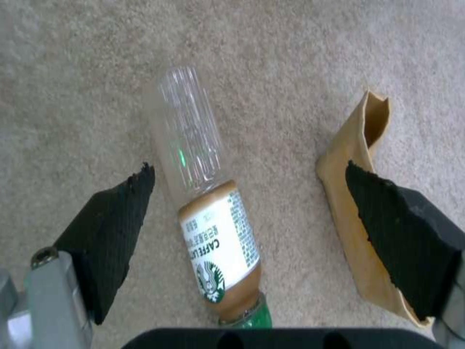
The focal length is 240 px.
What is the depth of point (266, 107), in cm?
26.4
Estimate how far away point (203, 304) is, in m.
0.197
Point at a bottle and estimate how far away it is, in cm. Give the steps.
Pixel: (215, 224)
Opposite edges: (179, 210), (238, 192)
Span in pixels = sqrt((238 - 179)**2 + (210 - 192)**2) = 62 px
True span ~ 4.7 cm
Distance from the camera = focal length * true span / span in pixels = 240 * 4.7 / 62 = 18.2 cm
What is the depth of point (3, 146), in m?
0.163
